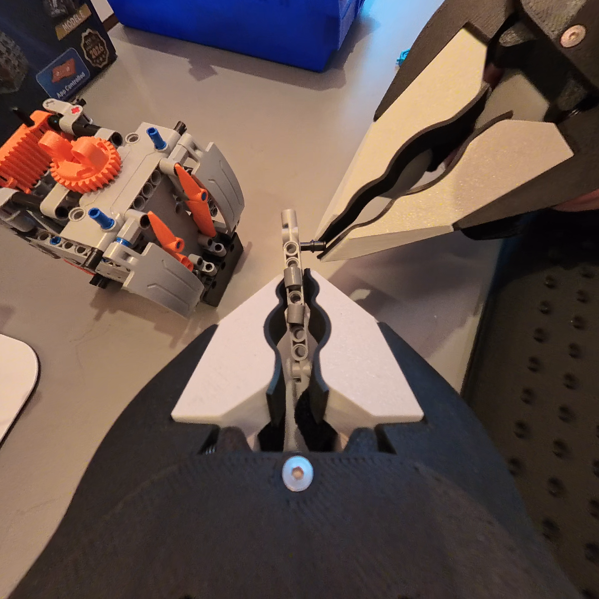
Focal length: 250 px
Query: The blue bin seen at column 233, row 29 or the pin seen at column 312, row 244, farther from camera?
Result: The blue bin.
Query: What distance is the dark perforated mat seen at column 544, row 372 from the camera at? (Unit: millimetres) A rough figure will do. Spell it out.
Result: One hundred sixty-five millimetres.
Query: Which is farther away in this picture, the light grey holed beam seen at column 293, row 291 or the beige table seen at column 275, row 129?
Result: The beige table.
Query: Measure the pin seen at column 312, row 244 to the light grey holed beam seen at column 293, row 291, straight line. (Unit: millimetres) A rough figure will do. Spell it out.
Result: Thirty-seven millimetres.
